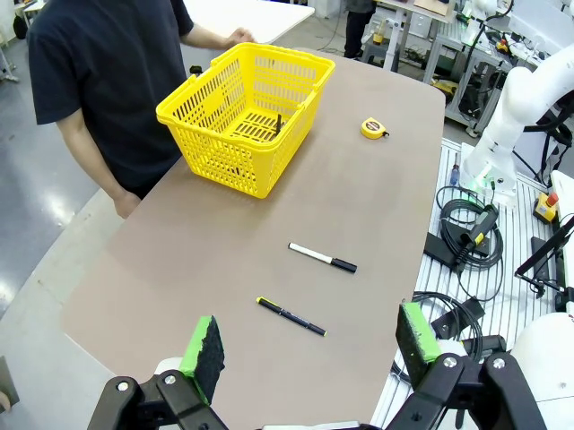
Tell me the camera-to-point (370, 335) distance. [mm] 528mm
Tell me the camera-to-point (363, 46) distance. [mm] 2633mm
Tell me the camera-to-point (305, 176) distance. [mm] 733mm
